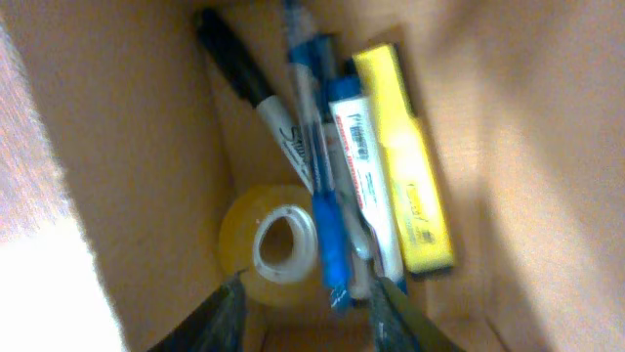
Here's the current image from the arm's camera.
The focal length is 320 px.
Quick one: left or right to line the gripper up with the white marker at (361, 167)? Right
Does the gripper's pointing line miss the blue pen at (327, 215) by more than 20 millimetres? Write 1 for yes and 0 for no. 0
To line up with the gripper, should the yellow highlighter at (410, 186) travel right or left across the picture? Left
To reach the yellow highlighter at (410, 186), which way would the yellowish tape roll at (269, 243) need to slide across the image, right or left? Right
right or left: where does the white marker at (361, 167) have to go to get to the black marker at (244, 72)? Left
